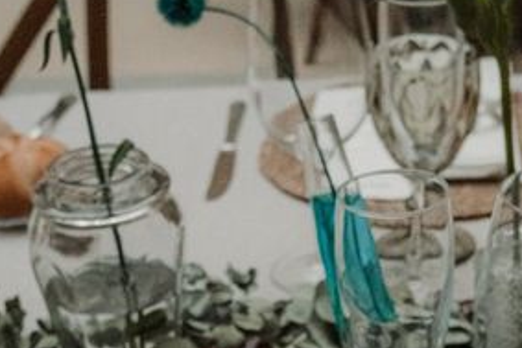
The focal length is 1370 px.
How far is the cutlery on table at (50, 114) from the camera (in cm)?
120.7
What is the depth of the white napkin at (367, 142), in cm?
113.9
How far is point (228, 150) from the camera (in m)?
1.17
